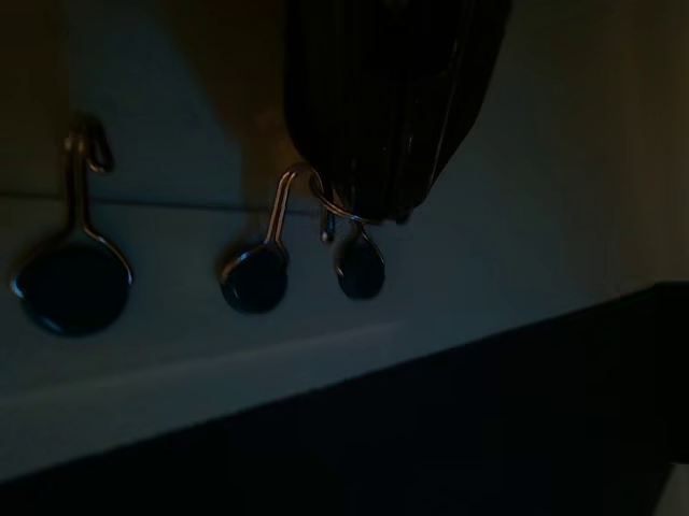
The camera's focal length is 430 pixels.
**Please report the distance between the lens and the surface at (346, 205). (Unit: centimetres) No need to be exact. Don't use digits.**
nine centimetres

